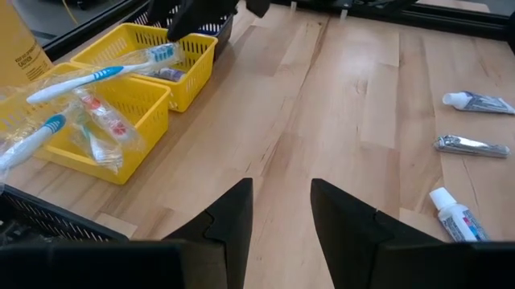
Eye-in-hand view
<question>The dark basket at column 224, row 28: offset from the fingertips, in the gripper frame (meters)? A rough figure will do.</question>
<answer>Move 0.07 meters to the left, 0.09 meters up and 0.34 meters forward.</answer>
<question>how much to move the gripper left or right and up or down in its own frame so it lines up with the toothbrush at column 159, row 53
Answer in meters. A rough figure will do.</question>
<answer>To center the toothbrush at column 159, row 53 on the tool axis, the gripper moves 0.14 meters to the left and 0.05 meters up.</answer>
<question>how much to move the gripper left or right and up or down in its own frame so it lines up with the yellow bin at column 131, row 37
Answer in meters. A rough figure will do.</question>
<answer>The alignment correction needed for the yellow bin at column 131, row 37 in the gripper frame is 0.21 meters to the left and 0.08 meters up.</answer>
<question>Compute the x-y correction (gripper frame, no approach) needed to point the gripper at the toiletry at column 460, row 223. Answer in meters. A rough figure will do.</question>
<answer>In the gripper's frame, pointing the fingers straight at the toiletry at column 460, row 223 calls for a shift of 0.17 meters to the right and 0.09 meters down.</answer>
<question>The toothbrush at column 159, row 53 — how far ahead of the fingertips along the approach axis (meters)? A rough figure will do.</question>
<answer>0.25 meters or so.</answer>
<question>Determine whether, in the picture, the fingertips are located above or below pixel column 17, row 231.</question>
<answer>The fingertips appear above pixel column 17, row 231 in the picture.</answer>
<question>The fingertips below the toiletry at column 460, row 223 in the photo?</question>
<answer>No.</answer>
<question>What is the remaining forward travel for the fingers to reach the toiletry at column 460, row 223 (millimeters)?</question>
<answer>About 95 millimeters, forward only.</answer>
